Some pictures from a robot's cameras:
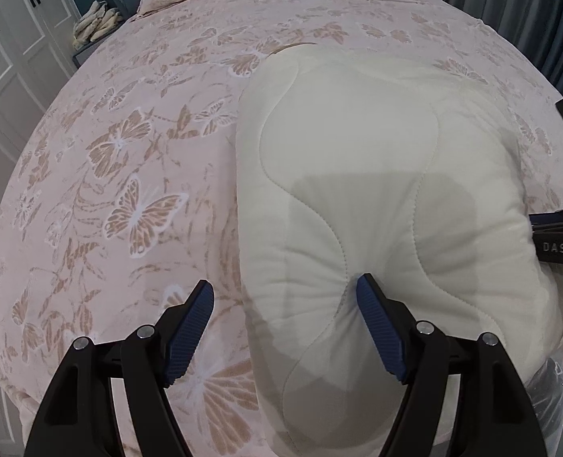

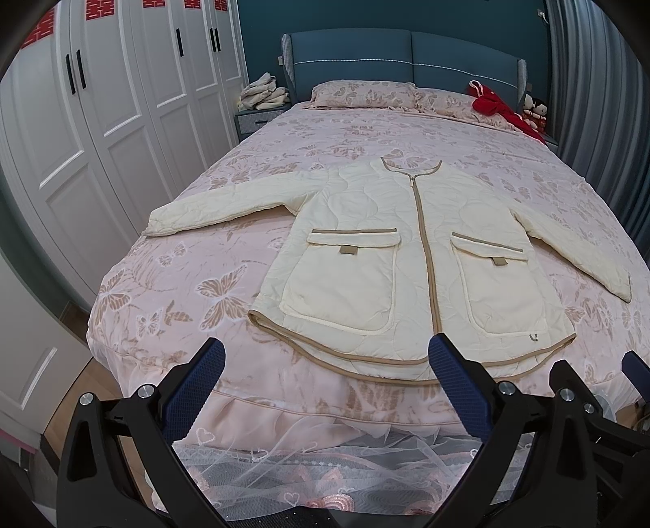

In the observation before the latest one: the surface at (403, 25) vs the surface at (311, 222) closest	the surface at (311, 222)
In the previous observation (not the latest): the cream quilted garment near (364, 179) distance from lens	5.4 in
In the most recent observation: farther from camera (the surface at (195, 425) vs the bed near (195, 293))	the bed near (195, 293)
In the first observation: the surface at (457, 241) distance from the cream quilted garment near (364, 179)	2.7 in
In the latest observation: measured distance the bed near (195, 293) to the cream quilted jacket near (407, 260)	14.0 in
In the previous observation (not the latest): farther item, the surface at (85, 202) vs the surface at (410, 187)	the surface at (85, 202)
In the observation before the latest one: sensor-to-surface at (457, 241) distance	4.7 in
